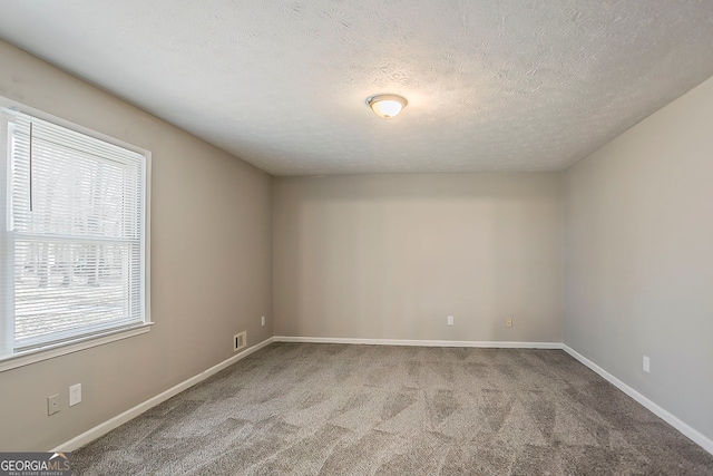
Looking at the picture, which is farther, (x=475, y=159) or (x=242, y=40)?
(x=475, y=159)

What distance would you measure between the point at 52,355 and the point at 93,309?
0.36 m

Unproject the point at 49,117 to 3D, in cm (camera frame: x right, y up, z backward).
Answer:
(-185, 73, -216)

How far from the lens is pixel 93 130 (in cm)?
243

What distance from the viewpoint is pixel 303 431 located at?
255cm

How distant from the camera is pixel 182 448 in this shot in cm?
233

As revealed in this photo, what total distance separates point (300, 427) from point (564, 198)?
4.28 meters

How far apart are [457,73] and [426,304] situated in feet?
11.2

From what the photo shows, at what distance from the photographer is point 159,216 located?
119 inches

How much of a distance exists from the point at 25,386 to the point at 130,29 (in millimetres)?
2036

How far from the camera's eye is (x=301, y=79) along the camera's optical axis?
231cm

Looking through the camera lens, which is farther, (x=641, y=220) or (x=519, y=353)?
(x=519, y=353)

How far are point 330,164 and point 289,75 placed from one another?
7.55 ft

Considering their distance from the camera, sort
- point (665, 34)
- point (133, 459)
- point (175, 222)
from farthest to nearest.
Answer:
point (175, 222) > point (133, 459) > point (665, 34)

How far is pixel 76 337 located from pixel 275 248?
3.08 meters

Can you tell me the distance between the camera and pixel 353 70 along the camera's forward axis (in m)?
2.19

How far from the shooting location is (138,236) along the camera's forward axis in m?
2.82

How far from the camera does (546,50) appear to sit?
6.41 ft

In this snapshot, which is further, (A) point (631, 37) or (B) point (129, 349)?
(B) point (129, 349)

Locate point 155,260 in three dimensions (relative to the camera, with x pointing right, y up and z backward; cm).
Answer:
(-167, -18, -297)

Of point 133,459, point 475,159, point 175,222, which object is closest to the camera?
point 133,459

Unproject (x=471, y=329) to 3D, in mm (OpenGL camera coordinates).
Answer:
(1582, -1254, -4910)

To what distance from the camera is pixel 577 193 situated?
171 inches
